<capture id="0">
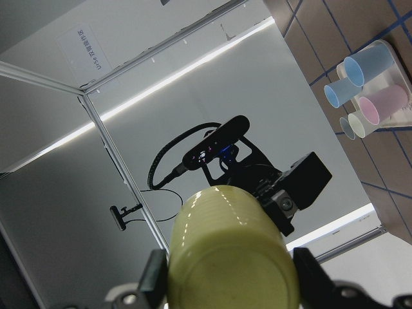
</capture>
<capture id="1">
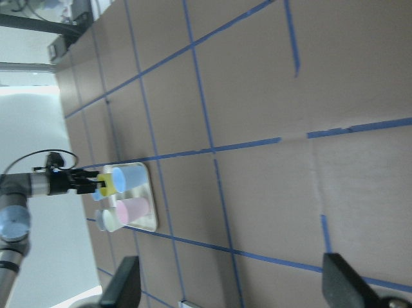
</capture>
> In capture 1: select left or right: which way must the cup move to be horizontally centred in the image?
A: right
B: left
A
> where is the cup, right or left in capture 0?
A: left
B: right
B
